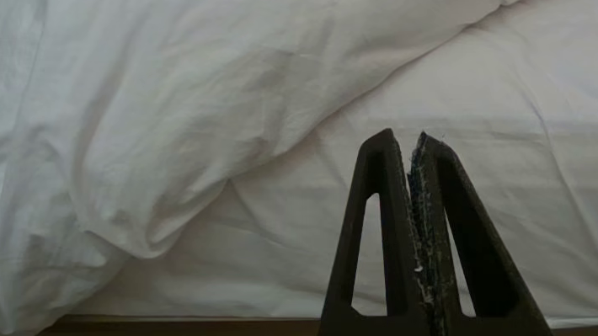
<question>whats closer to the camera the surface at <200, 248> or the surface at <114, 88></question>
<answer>the surface at <114, 88></answer>
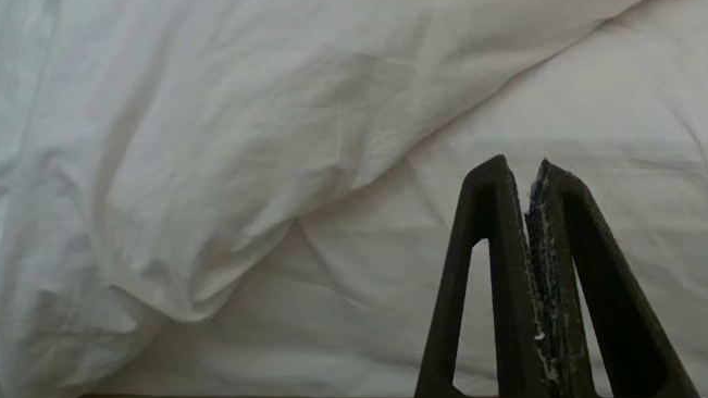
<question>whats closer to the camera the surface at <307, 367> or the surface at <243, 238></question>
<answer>the surface at <243, 238></answer>
